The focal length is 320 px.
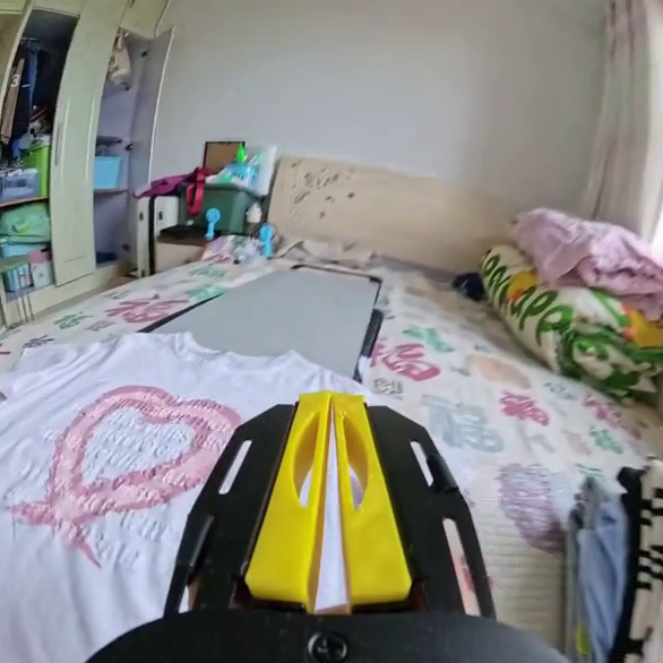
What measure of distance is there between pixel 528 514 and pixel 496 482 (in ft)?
0.319

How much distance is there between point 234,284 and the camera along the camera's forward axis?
1591 millimetres

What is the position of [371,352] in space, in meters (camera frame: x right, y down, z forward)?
(0.129, 0.064, 1.028)

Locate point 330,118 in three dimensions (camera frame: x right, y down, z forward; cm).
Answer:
(-1.0, -202.7, 275.2)

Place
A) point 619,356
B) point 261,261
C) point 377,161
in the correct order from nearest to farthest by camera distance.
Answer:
point 619,356, point 261,261, point 377,161

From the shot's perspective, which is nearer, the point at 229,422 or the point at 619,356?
the point at 229,422

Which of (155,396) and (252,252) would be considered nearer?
(155,396)

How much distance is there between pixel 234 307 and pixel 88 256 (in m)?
3.184

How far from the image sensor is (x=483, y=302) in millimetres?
2308

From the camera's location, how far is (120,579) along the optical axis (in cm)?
26.6

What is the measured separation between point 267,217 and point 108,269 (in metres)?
2.120

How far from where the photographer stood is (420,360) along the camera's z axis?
1059 mm

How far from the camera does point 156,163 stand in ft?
10.644

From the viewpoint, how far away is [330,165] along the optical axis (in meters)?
2.877

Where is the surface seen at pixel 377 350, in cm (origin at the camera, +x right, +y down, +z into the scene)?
(15.5, 6.0, 108.5)

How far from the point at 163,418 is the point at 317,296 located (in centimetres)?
104.5

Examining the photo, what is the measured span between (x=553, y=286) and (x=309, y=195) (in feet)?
7.579

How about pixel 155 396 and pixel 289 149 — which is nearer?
pixel 155 396

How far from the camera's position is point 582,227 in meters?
1.386

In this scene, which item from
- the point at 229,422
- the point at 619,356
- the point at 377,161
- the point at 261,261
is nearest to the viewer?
the point at 229,422

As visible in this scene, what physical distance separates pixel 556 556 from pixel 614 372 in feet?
4.123

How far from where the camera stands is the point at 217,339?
934mm

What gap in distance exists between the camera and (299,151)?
9.576ft
